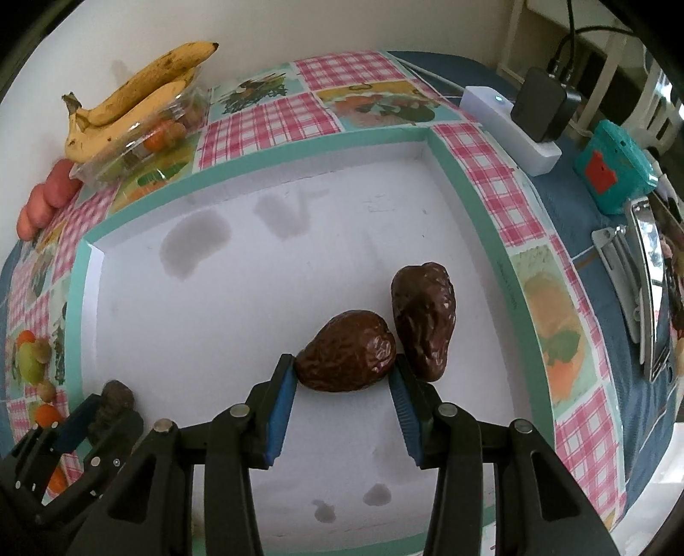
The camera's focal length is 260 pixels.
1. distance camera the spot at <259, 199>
168 millimetres
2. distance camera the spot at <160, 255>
159 millimetres
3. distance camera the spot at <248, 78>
261 millimetres
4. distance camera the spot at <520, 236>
156 millimetres
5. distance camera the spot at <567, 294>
140 millimetres
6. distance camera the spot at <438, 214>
157 millimetres
